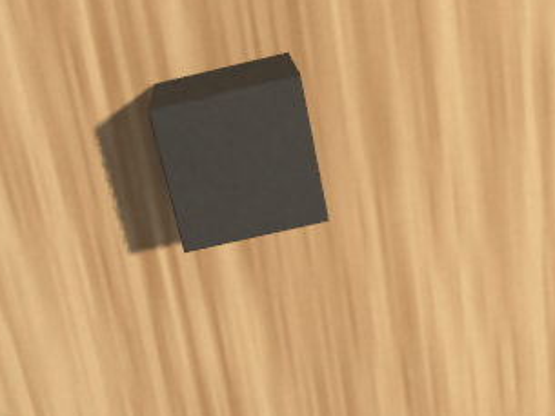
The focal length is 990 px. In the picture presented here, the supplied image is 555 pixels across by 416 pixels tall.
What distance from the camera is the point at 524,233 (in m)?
0.258

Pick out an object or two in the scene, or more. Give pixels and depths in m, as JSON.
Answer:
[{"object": "block", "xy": [237, 151], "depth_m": 0.212}]

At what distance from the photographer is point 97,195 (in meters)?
0.247

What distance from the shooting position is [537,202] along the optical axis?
0.255 m

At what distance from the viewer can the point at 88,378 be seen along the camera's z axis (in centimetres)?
26.1

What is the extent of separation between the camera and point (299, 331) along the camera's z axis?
261mm
